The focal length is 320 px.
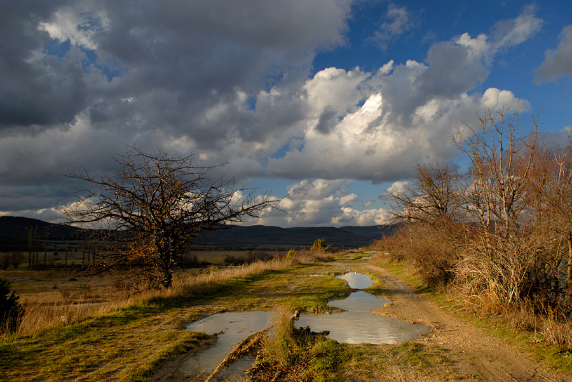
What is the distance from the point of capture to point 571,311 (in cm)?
758

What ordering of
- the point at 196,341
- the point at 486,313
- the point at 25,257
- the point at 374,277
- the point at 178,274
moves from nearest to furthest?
the point at 196,341
the point at 486,313
the point at 178,274
the point at 374,277
the point at 25,257

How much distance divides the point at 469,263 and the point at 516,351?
3453mm

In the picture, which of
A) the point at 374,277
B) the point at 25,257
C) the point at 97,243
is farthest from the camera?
the point at 25,257

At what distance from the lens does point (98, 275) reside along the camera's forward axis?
11.0m

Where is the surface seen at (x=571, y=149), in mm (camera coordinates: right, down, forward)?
(7165, -1044, 8016)

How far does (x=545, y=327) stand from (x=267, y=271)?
56.1 feet

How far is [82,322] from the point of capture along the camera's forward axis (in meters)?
7.76

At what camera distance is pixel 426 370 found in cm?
513

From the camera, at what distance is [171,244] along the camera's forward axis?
11.3 metres

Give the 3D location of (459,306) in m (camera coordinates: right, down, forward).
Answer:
(5.24, 3.50, 9.63)

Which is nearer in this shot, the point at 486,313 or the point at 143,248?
the point at 486,313

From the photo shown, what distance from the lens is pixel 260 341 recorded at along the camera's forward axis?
6.54m

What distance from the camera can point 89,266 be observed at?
10.2 metres

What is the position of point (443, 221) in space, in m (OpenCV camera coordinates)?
(7.18, 1.41, 14.59)

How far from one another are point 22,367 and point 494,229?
37.8ft

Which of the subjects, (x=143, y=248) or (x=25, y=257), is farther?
(x=25, y=257)

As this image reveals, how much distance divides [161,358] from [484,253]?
8.26 m

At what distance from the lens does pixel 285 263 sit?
26750 mm

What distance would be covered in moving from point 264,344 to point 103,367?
8.86ft

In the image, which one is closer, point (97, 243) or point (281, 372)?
point (281, 372)

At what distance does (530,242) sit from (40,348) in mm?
10982

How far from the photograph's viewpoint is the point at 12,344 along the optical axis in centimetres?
598
